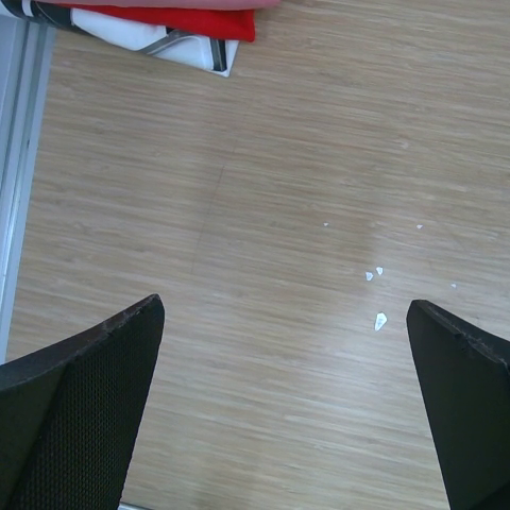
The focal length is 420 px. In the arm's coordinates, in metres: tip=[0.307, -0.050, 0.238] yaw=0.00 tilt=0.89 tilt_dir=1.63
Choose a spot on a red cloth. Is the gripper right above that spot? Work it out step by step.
Red cloth: pixel (214, 23)
Going straight down, the gripper lands at: (312, 279)
Gap right in the picture ~ -0.078 m
Gap up in the picture ~ 0.211 m
Picture right, in the arm's axes = (cos(yaw), sin(yaw)) = (cos(0.00), sin(0.00)) = (1.000, 0.000)
Picture up, in the arm's axes = (-sin(yaw), cos(yaw)) = (0.000, 1.000)
Move = gap right * picture right + gap up * picture up = -0.078 * (1.000, 0.000) + 0.211 * (0.000, 1.000) = (-0.078, 0.211) m
Goal = tip + move = (0.307, -0.050) + (-0.078, 0.211) = (0.229, 0.161) m
Length of the move = sqrt((-0.078)**2 + 0.211**2) = 0.225 m
Lined up (within 0.02 m)? 0.225 >= 0.02, so no
